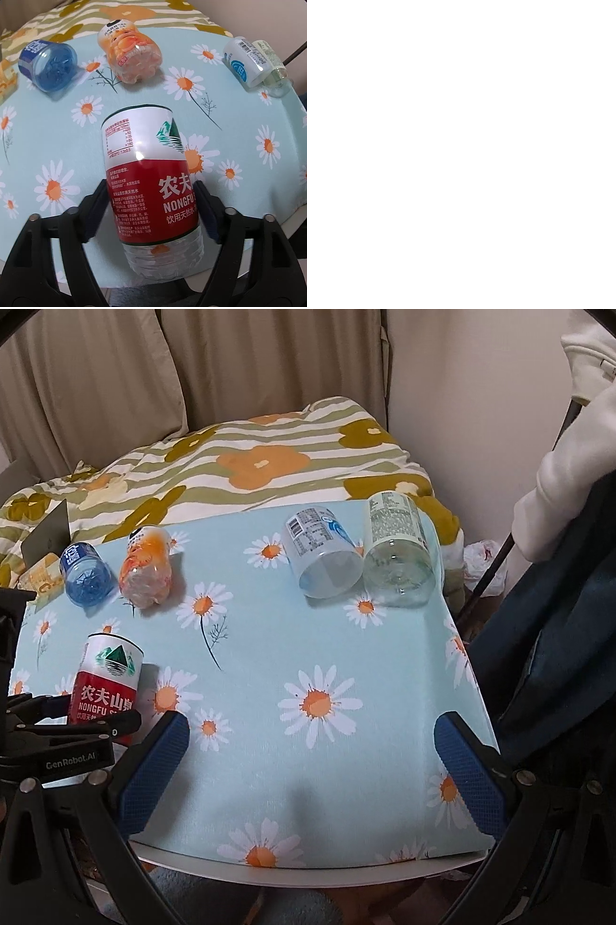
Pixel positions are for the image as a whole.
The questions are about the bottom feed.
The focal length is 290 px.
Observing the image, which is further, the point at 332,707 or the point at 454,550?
the point at 454,550

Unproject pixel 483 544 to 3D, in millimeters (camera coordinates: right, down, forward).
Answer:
(464, -199, 655)

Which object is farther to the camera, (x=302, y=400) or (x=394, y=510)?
(x=302, y=400)

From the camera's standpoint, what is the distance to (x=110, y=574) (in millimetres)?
341

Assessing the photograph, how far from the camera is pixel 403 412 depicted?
0.993m

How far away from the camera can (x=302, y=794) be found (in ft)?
0.596

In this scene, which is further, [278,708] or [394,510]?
[394,510]

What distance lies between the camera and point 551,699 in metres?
0.163

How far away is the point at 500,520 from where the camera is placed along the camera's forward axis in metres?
0.608

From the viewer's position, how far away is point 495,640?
0.717 ft

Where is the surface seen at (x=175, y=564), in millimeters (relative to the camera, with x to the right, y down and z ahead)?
(-164, -67, 331)

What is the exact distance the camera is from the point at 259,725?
8.48 inches

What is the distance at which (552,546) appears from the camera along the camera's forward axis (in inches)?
5.44

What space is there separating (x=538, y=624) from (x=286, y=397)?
61.12 inches

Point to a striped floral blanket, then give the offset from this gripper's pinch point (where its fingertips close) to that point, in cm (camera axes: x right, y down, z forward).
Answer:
(233, 466), offset (-23.4, -51.9, 68.1)

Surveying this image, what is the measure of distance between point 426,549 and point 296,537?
0.380 ft

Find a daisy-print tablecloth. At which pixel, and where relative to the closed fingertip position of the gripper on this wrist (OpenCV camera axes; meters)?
[290,641], offset (-0.017, -0.022, 0.129)

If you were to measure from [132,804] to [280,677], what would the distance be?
0.180 meters

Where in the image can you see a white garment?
(603, 432)

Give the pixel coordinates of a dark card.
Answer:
(49, 537)

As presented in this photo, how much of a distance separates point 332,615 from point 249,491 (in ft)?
2.039
